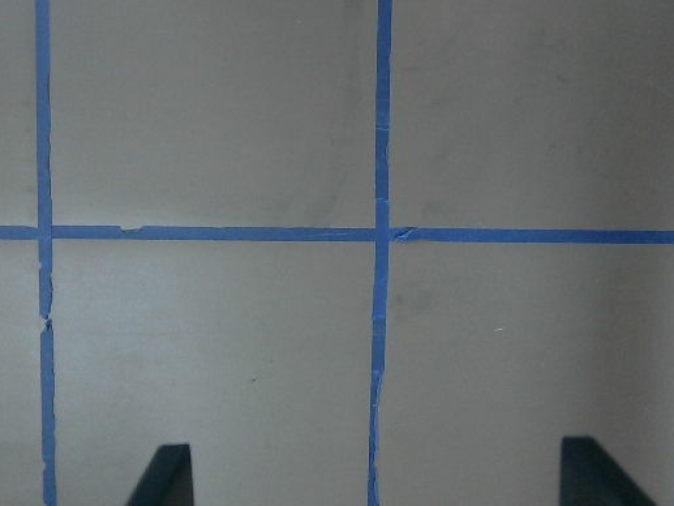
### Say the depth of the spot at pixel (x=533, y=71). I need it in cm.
around 43.3cm

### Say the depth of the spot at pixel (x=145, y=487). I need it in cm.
around 12.4cm

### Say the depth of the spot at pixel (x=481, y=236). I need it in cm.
around 44.5cm

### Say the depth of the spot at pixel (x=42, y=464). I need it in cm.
around 44.9cm

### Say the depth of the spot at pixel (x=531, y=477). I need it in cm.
around 46.7cm

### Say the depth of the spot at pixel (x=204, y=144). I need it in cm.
around 42.9cm

